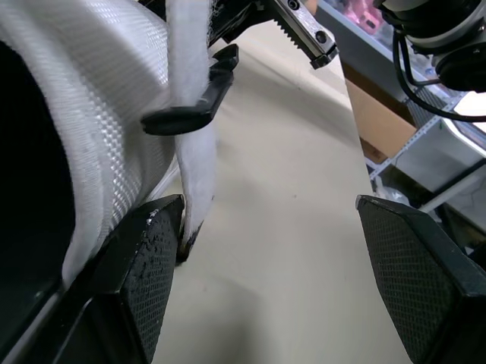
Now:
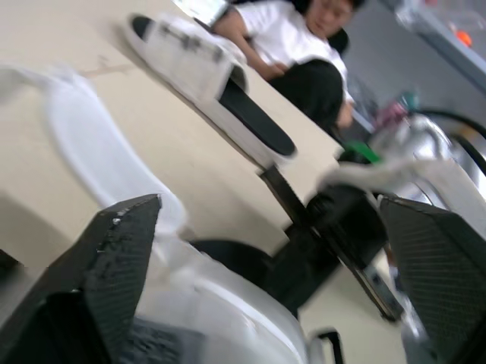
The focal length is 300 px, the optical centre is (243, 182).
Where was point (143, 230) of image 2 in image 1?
on the gripper
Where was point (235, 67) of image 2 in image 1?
out of view
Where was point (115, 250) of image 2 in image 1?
on the gripper
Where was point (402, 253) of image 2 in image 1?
on the gripper
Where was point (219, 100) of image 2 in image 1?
out of view
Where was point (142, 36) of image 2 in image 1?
out of view
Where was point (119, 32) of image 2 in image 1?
out of view
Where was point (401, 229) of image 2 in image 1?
on the gripper
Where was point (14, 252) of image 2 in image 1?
out of view
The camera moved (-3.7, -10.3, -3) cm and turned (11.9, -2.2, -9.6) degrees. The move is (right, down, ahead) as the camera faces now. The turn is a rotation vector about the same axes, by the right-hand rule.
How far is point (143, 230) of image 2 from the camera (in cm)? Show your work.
In image 1: it moves with the camera, so can't triangulate
Estimated depth: about 8.7 cm
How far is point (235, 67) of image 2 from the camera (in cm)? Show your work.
In image 1: out of view, so can't triangulate
Estimated depth: about 35.1 cm
